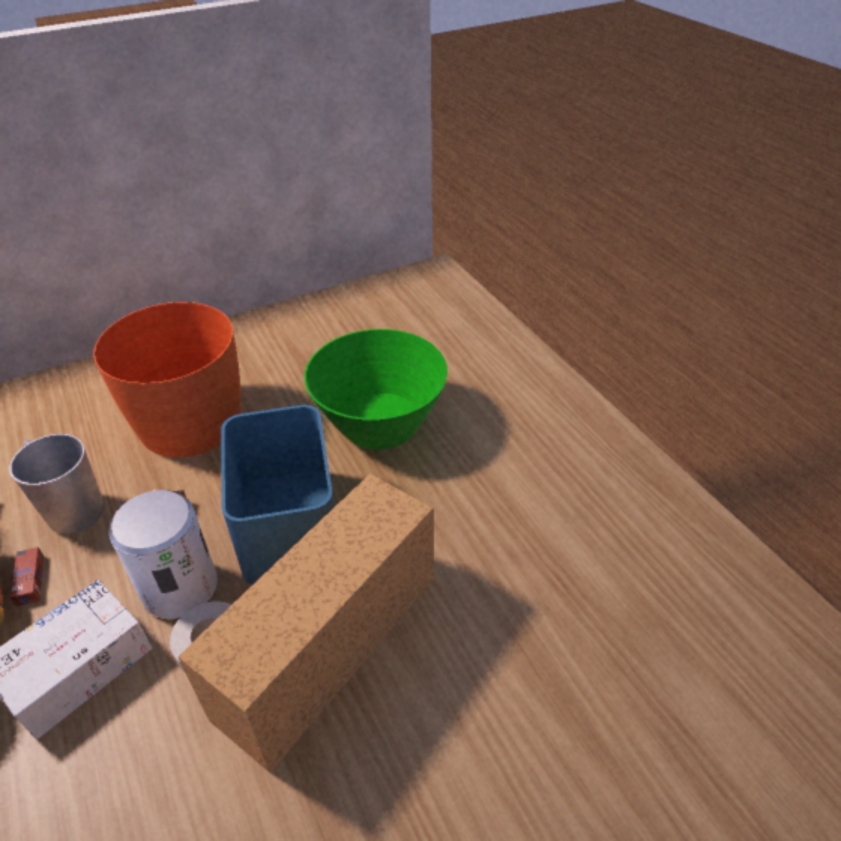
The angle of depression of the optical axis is 43°.
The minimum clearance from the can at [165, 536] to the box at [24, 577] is 10 cm.
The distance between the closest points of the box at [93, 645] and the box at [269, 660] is 9 cm.
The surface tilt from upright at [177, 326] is 4°.
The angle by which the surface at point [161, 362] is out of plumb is 7°.
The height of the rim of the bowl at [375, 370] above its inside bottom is 8 cm.
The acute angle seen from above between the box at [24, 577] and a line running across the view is 73°.
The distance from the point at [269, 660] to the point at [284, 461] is 30 cm.
